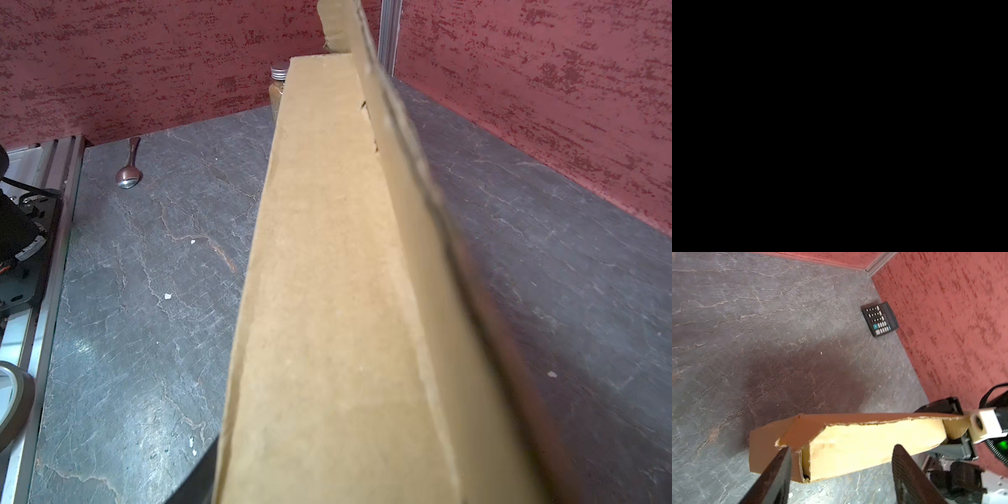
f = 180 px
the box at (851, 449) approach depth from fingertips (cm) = 6.5
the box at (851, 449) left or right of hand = right
